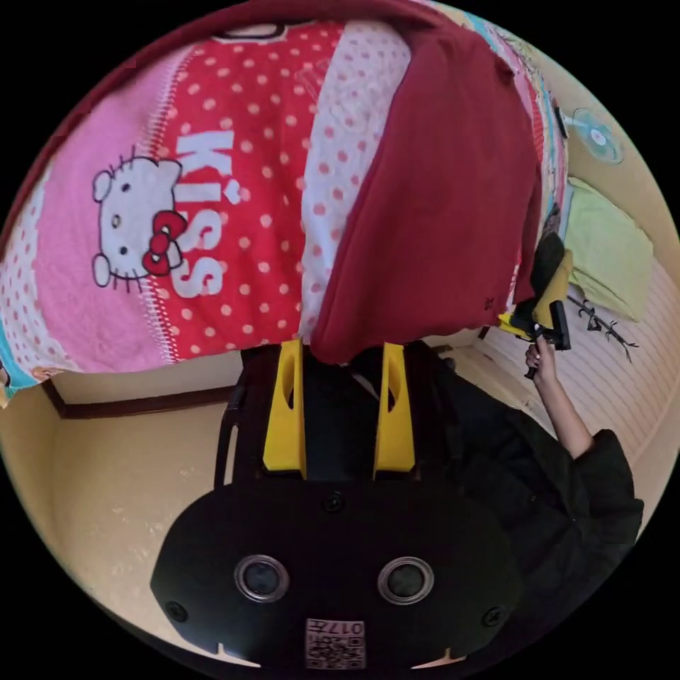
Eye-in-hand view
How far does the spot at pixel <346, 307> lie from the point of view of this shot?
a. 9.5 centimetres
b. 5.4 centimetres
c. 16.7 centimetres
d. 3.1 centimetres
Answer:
c
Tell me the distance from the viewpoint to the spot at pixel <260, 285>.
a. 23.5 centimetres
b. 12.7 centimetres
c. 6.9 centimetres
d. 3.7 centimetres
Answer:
b
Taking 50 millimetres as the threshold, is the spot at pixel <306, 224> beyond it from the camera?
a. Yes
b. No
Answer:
a
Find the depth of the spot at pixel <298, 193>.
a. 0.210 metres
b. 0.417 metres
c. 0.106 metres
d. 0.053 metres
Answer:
c
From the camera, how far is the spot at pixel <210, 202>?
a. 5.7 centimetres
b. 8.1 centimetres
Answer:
b
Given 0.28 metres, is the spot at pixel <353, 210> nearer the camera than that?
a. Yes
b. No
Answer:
a
